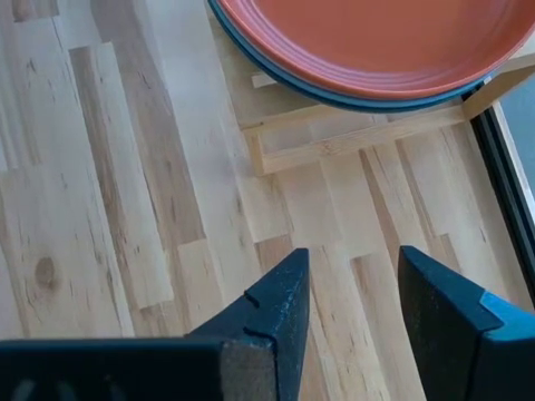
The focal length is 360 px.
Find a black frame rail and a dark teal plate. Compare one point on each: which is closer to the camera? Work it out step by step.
Black frame rail: pixel (521, 212), depth ≈ 39.8 cm
Dark teal plate: pixel (293, 80), depth ≈ 18.1 cm
Comparison: 18.1 < 39.8
Closer to the camera: dark teal plate
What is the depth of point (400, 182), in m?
0.400
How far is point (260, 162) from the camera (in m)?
0.332
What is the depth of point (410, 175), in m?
0.402
